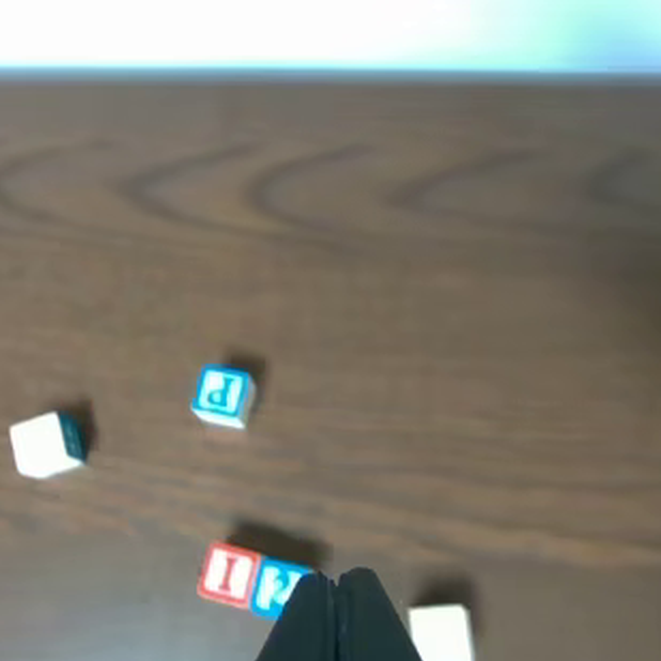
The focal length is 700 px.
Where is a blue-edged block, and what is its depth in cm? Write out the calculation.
Position in the image: (227, 390)
Opposite edges: (217, 424), (231, 368)
Size in pixels = √((231 − 217)² + (424 − 368)²) = 58 px
Physical size ≈ 3.6 cm
Distance from the camera = focal length × physical size / size in pixels = 700 × 3.6 / 58 = 43.4 cm
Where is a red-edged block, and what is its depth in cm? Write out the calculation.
Position in the image: (227, 582)
Opposite edges: (221, 601), (236, 547)
Size in pixels = √((236 − 221)² + (601 − 547)²) = 56 px
Physical size ≈ 3.1 cm
Distance from the camera = focal length × physical size / size in pixels = 700 × 3.1 / 56 = 38.8 cm
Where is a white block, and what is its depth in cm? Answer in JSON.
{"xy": [441, 621], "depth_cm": 38.2}
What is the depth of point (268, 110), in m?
0.52
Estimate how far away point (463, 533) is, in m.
0.42
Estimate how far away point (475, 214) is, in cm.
48.5
